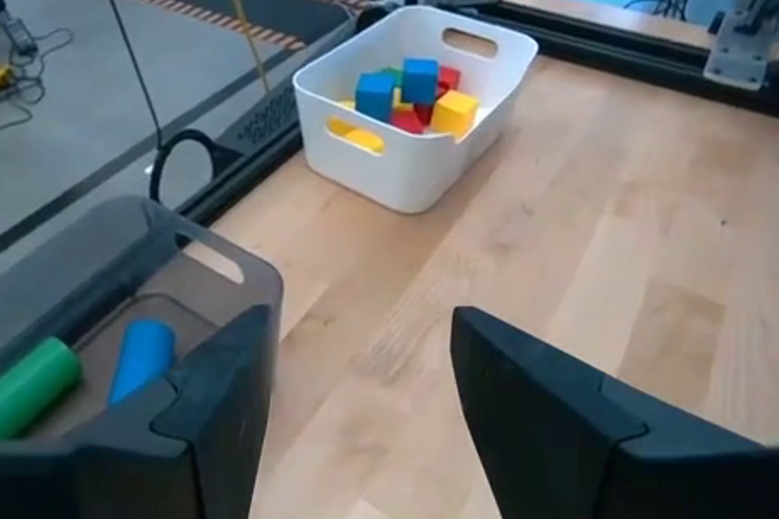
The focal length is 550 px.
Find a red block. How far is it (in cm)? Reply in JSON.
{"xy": [453, 85], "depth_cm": 52.2}
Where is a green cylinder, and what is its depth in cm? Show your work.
Position in the image: (38, 381)
Edges: (7, 371), (40, 411)
Size in pixels = sqrt((40 - 7)^2 + (411 - 371)^2) = 52 px
Physical size ≈ 2.9 cm
Depth = focal length * physical size / size in pixels = 550 * 2.9 / 52 = 30.7 cm
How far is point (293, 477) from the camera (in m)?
0.30
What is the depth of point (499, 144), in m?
0.51
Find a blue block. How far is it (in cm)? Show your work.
Position in the image: (419, 68)
Edges: (418, 102), (421, 60)
Size in pixels = sqrt((421 - 418)^2 + (102 - 60)^2) = 42 px
Physical size ≈ 3.6 cm
Depth = focal length * physical size / size in pixels = 550 * 3.6 / 42 = 47.1 cm
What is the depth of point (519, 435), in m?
0.08
